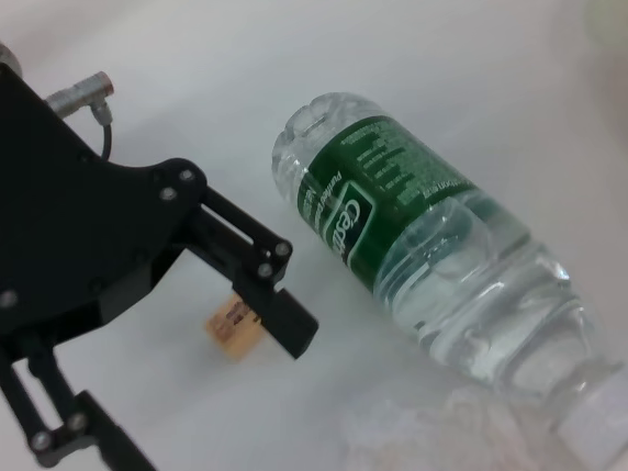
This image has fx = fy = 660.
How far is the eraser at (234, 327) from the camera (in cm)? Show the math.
Actual size ≈ 2.3 cm
Endpoints: (217, 310), (253, 346)
Size in pixels = √((253 - 217)² + (346 - 310)²) = 51 px
Distance = focal length · actual size / size in pixels = 660 · 2.3 / 51 = 29.8 cm
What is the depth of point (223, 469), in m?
0.28
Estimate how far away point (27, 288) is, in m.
0.18
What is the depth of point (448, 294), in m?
0.23
